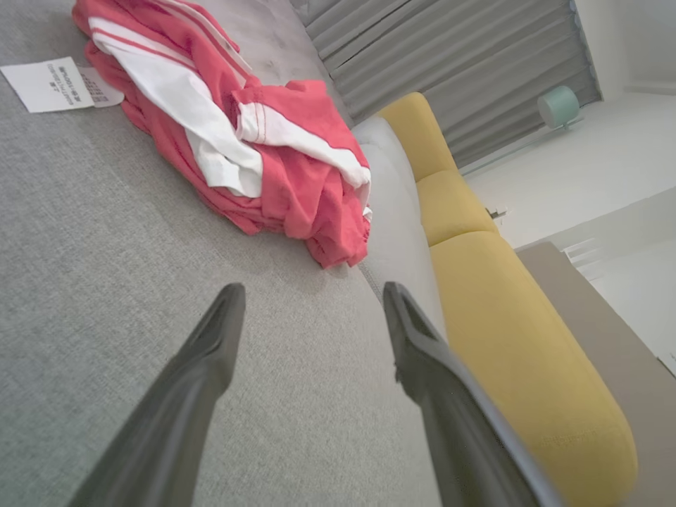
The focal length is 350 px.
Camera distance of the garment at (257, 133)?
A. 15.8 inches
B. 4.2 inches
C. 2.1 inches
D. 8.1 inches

D.

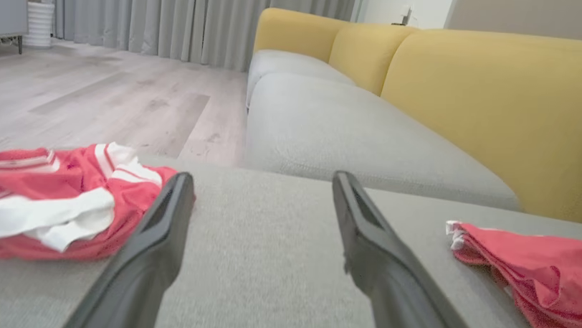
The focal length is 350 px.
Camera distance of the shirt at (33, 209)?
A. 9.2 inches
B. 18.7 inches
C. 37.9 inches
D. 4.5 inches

A.

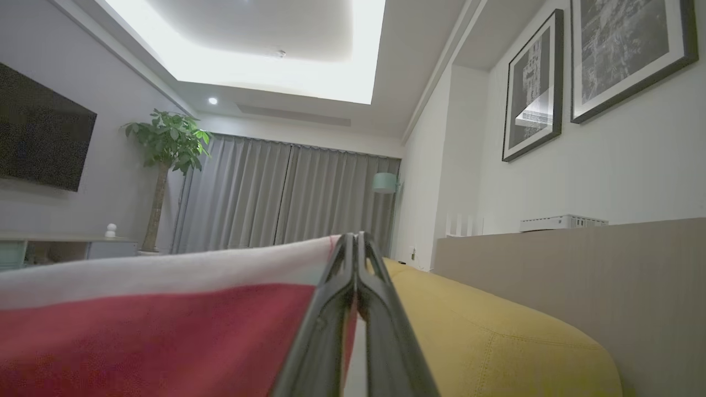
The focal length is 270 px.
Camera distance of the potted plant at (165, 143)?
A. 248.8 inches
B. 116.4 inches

B.

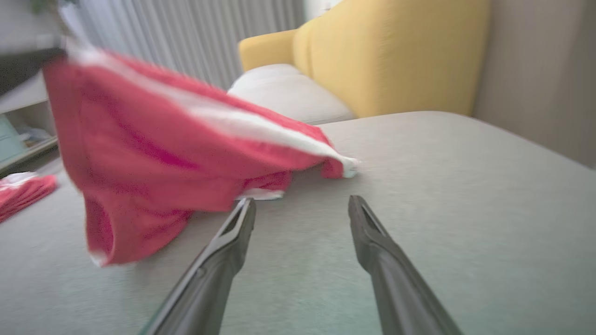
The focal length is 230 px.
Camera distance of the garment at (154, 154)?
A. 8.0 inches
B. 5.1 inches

A.

